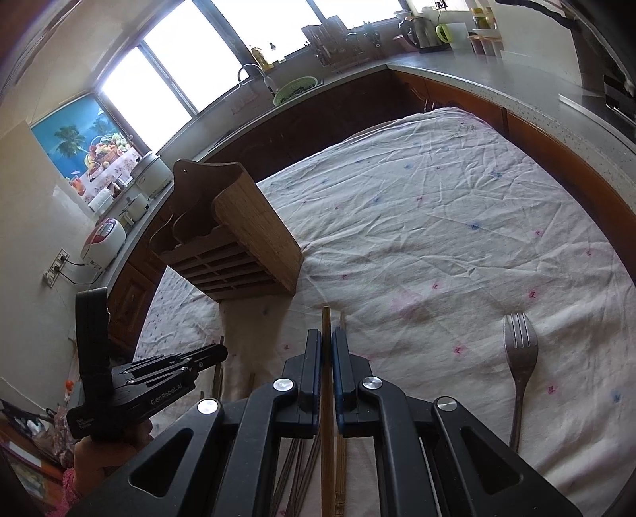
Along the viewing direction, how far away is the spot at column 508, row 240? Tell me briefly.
About 18.9 cm.
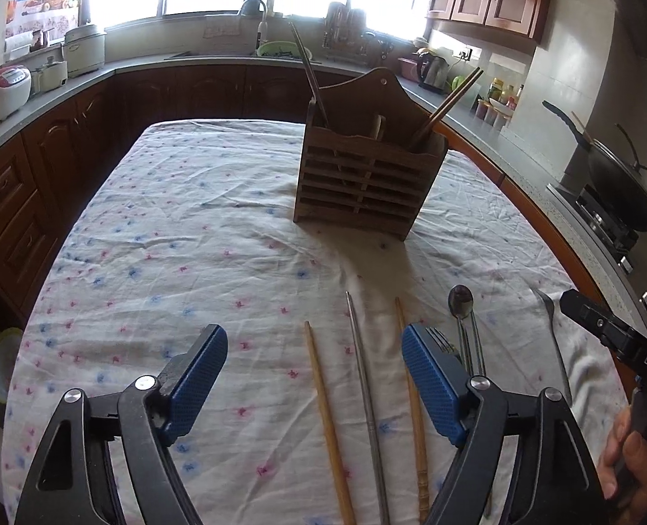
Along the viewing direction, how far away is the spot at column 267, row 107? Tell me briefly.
About 124.7 cm.
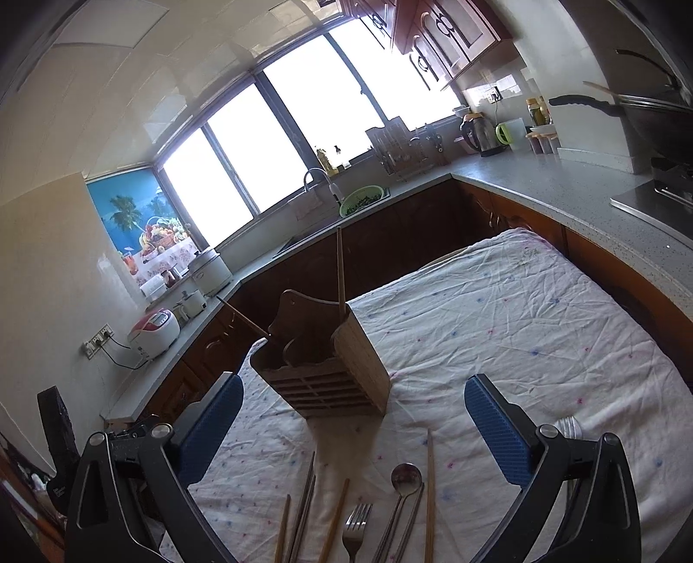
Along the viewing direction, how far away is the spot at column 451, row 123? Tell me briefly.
About 145.7 cm.
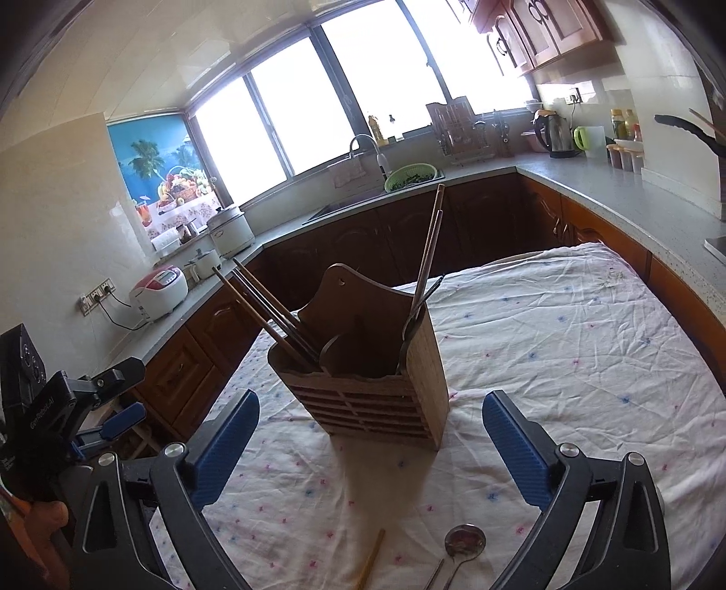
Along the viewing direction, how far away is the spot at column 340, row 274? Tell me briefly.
About 25.4 cm.
